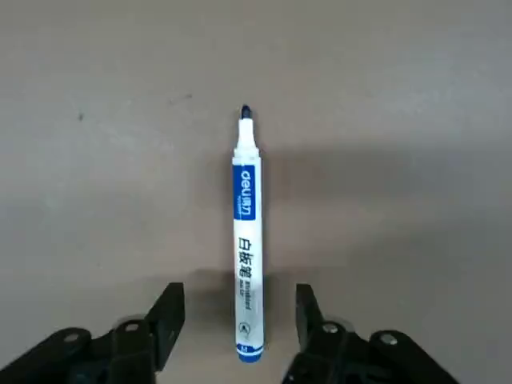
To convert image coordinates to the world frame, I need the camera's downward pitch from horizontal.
85°
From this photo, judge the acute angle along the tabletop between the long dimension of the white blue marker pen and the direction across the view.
89°
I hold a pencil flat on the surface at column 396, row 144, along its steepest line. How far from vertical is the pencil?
90°
